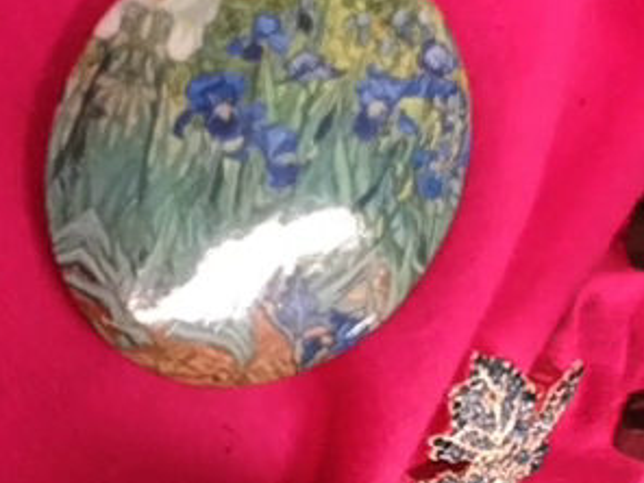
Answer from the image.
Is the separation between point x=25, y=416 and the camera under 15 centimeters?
yes
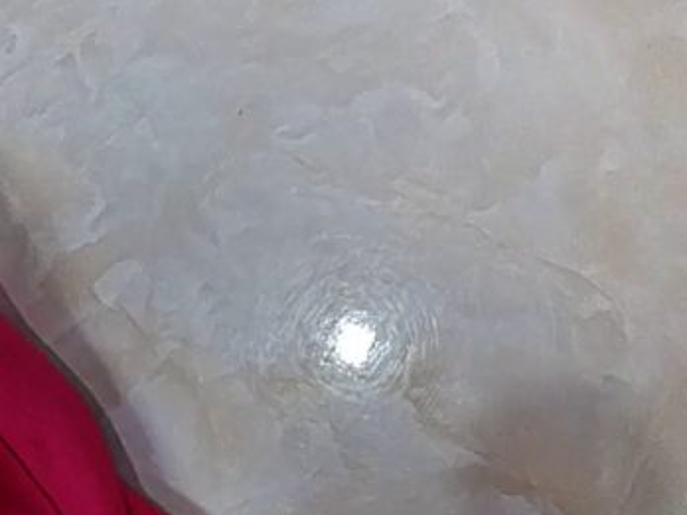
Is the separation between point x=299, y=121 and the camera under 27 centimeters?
yes
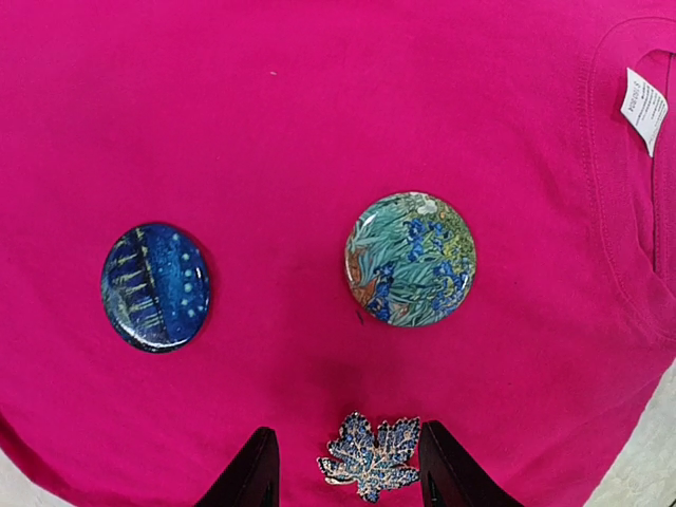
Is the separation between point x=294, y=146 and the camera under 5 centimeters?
no
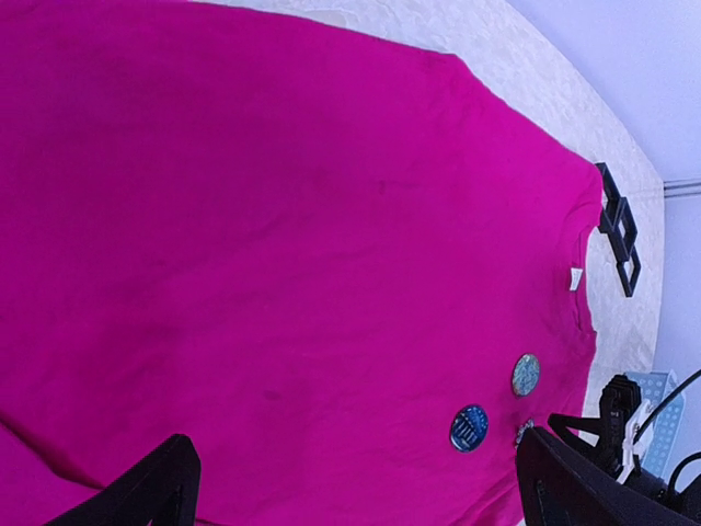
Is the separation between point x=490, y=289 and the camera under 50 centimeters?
yes
